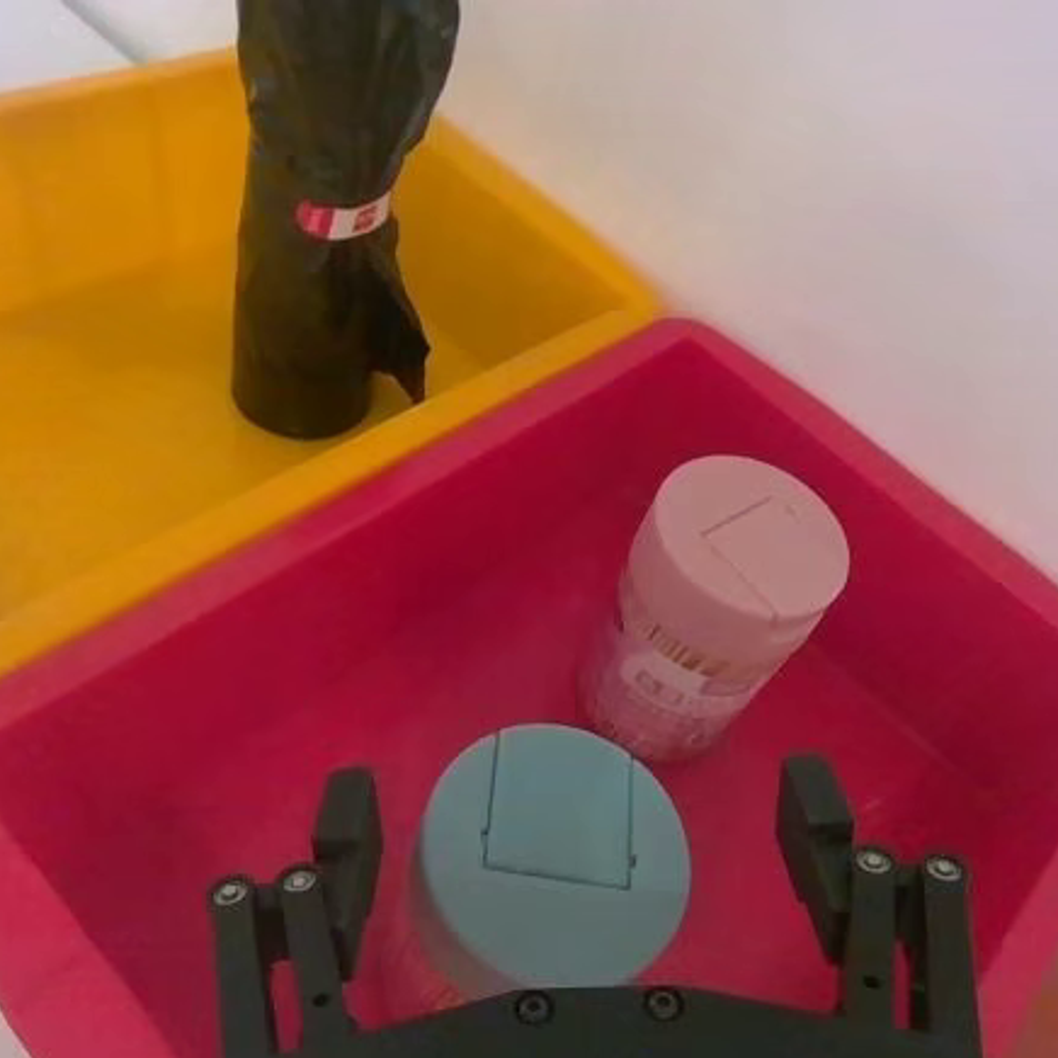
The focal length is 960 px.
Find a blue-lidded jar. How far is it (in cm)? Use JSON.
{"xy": [559, 850], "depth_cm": 16.6}
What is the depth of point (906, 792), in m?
0.281
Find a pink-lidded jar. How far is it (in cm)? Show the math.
Position in the image: (719, 610)
Edges: (629, 552), (782, 663)
Span in the image = sqrt((782 - 629)^2 + (663 - 552)^2) = 189 px
Real span: about 4.5 cm
Depth = focal length * real span / span in the image = 960 * 4.5 / 189 = 22.9 cm
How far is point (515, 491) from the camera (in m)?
0.266
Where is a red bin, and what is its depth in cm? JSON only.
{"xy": [224, 731], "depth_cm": 23.5}
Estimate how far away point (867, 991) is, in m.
0.128
